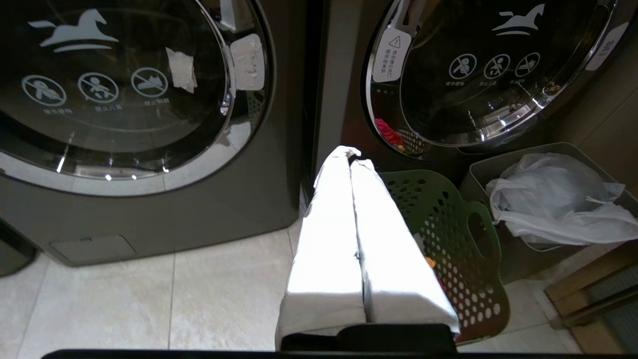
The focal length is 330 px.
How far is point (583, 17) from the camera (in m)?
0.590
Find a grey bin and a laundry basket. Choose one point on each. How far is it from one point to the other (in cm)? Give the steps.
Grey bin: pixel (524, 262), depth ~ 73.8 cm
Laundry basket: pixel (448, 221), depth ~ 78.1 cm
Gap across the image ~ 18.1 cm
Depth gap = 78.1 - 73.8 = 4.3 cm
Distance = sqrt(gap across the image**2 + depth gap**2) = sqrt(18.1**2 + 4.3**2) = 18.6 cm
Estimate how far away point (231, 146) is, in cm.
66.6
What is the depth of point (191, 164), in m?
0.667
